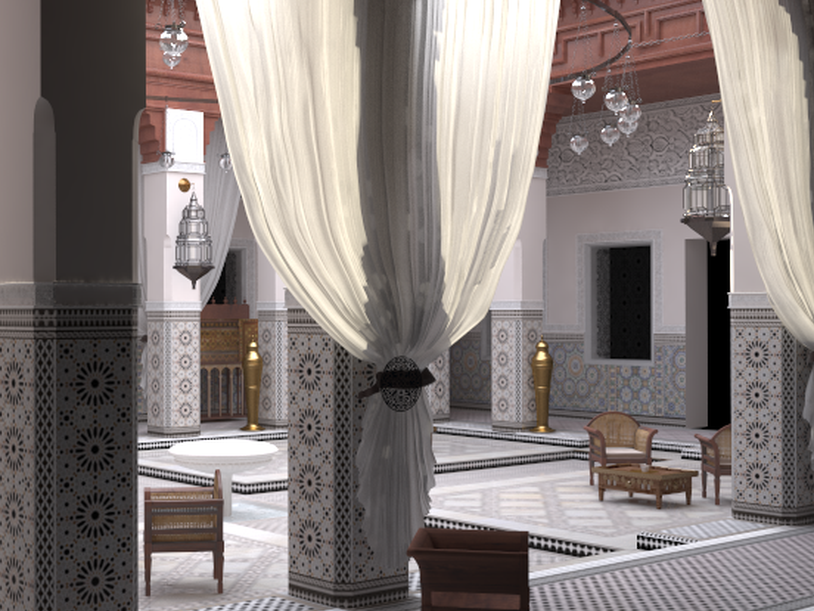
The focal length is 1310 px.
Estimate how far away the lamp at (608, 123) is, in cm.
556.7
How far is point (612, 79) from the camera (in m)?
4.610
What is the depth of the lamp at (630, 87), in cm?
494.2
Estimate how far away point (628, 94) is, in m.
5.201
